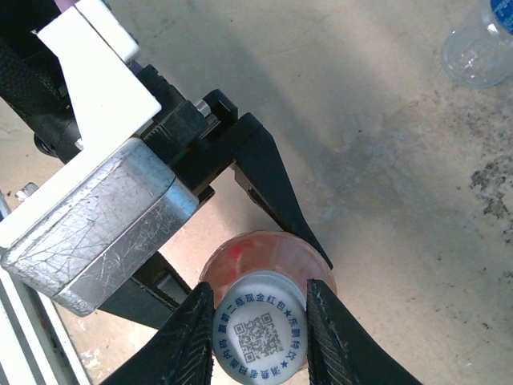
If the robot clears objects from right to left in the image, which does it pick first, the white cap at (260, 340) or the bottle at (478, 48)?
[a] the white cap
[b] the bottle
b
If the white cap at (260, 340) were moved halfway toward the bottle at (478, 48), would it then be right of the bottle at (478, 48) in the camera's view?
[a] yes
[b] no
b
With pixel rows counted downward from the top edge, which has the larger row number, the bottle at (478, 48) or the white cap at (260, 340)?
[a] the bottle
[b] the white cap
b
